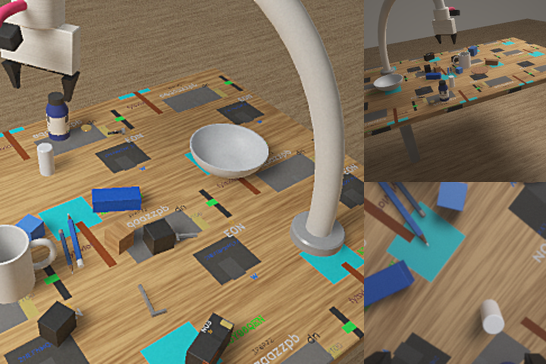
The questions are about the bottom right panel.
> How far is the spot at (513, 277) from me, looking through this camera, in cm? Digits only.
32.0
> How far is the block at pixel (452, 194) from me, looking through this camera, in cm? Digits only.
27.0
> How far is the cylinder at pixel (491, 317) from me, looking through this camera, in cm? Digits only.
27.5
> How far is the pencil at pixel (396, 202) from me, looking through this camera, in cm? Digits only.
29.7
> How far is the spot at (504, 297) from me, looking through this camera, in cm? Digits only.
32.8
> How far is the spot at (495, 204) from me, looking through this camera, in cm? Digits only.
29.9
